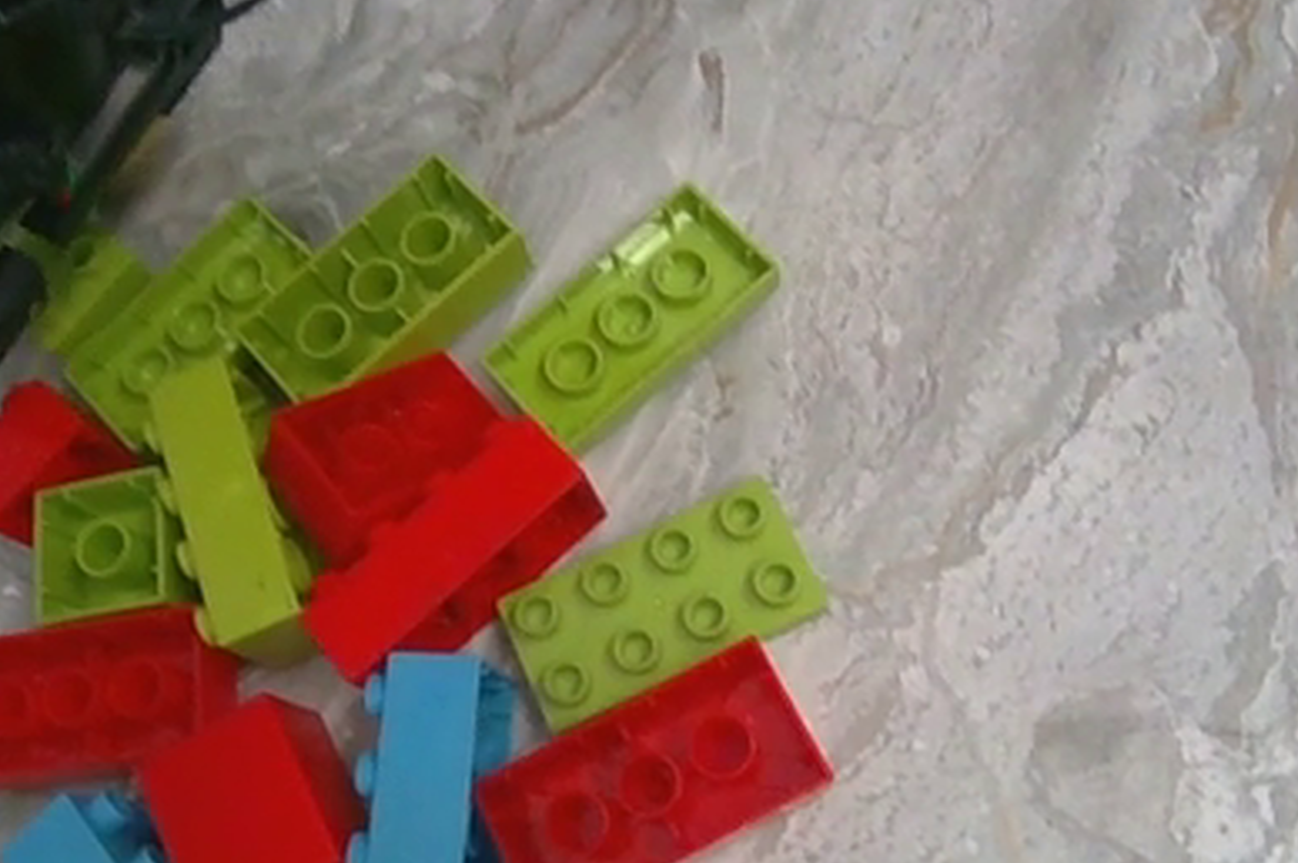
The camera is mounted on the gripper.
<question>From the camera's view, which of the two is not the leftmost: the red lego @ (700, 754) or the light blue brick @ (426, 861)?
Options: the red lego | the light blue brick</question>
<answer>the red lego</answer>
<question>Which side of the light blue brick @ (426, 861) would I tap, left or right as seen in the image, to move it closer to the red lego @ (700, 754)?
Options: left | right</question>
<answer>left</answer>
